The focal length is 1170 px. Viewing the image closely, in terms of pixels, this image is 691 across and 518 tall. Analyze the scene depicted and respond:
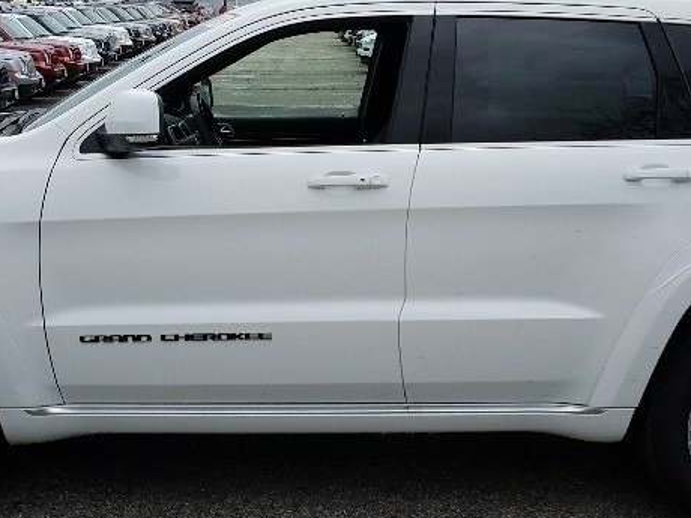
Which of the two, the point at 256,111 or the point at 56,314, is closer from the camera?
the point at 56,314

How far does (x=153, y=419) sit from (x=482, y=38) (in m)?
1.75

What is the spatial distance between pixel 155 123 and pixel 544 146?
131 centimetres

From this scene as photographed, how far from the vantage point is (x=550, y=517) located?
4.37 metres

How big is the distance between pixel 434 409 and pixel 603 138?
43.1 inches

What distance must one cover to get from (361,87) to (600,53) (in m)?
0.98

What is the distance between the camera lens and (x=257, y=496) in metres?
4.52

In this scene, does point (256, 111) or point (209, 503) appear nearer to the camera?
point (209, 503)

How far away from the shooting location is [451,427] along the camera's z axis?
4104 mm

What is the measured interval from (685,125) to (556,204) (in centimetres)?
56

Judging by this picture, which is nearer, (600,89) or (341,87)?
(600,89)

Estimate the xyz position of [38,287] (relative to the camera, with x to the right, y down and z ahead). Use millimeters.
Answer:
(-1035, 96, 3939)

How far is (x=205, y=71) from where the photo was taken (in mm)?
4114

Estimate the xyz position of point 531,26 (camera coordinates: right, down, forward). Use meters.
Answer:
(0.65, -0.82, 4.12)

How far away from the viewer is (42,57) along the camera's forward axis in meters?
23.3

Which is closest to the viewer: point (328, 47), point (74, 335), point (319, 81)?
point (74, 335)

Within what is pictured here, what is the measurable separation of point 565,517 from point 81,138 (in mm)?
2227

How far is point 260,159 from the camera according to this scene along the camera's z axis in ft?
13.0

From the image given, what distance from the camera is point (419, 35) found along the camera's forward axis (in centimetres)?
410

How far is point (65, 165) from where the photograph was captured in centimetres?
395

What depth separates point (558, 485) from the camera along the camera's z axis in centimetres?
467

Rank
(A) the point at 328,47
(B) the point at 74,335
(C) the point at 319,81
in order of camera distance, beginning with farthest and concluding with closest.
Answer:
(C) the point at 319,81 → (A) the point at 328,47 → (B) the point at 74,335

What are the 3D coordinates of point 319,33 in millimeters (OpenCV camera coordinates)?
(-95, -813, 4232)
